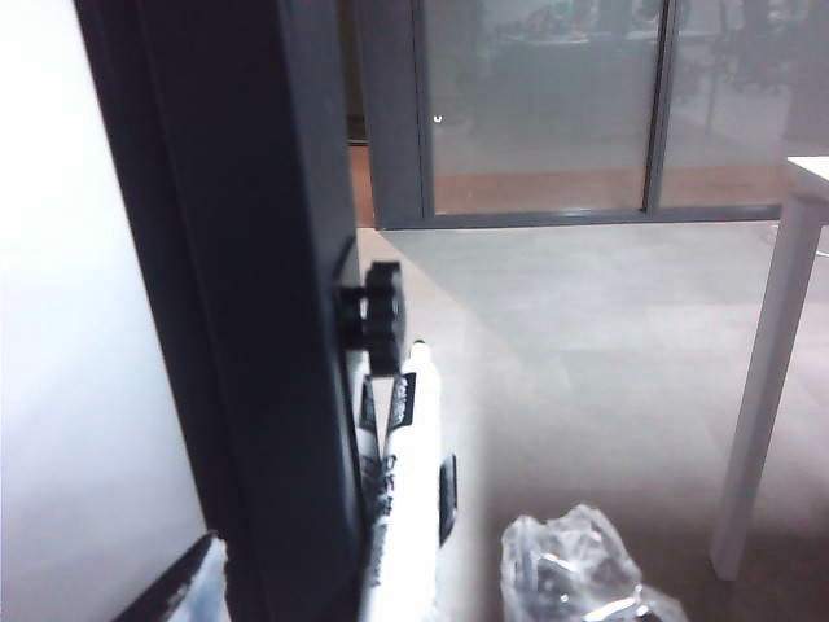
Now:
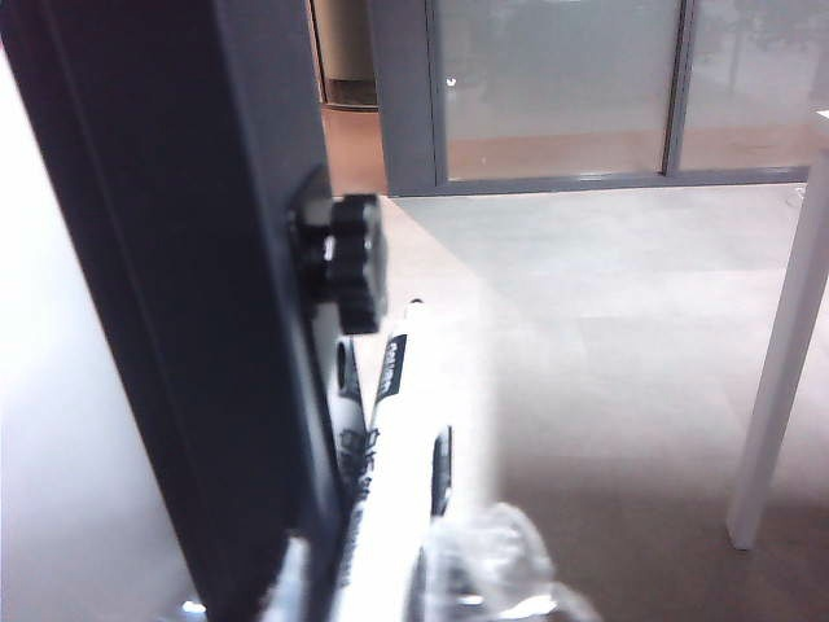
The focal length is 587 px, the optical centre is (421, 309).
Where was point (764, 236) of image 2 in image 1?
[742, 271]
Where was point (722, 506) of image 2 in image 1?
[705, 537]
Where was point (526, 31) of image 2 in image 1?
[511, 73]
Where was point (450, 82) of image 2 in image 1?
[436, 119]
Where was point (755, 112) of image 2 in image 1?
[731, 152]
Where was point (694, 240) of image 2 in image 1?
[675, 275]
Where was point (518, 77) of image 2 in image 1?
[503, 116]
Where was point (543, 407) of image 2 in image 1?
[529, 438]
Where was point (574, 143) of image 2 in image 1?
[557, 179]
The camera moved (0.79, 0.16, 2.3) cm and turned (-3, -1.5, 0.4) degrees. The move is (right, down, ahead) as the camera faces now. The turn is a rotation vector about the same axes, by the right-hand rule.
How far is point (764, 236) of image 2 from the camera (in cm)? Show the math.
Same point in image 1: (742, 271)
Lens distortion: small
With the camera's turn undone = (742, 271) rotated by (3, 1.5, -0.4) degrees = (764, 237)
Parallax in y = 237 - 236 = 1 px, too small to triangulate
Depth by eye ≈ 219.9 cm
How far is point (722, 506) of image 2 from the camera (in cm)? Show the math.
Same point in image 1: (705, 537)
Lens distortion: small
With the camera's turn undone = (705, 537) rotated by (3, 1.5, -0.4) degrees = (720, 503)
Parallax in y = 503 - 506 = -3 px, too small to triangulate
Depth by eye ≈ 115.3 cm
